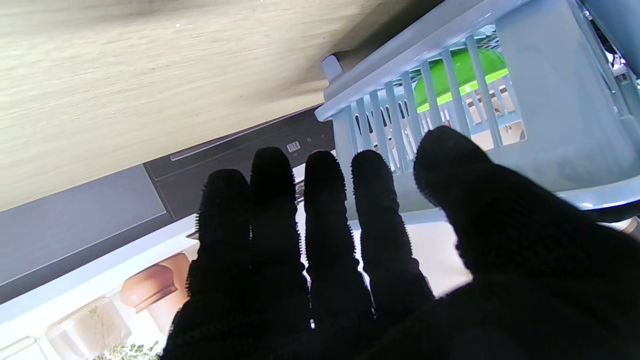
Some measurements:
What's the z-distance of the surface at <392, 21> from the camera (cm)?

30.0

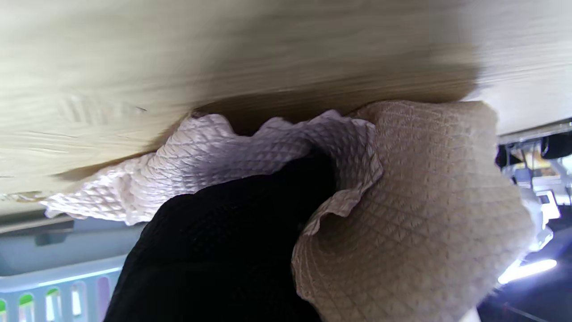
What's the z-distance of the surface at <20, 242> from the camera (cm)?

22.0

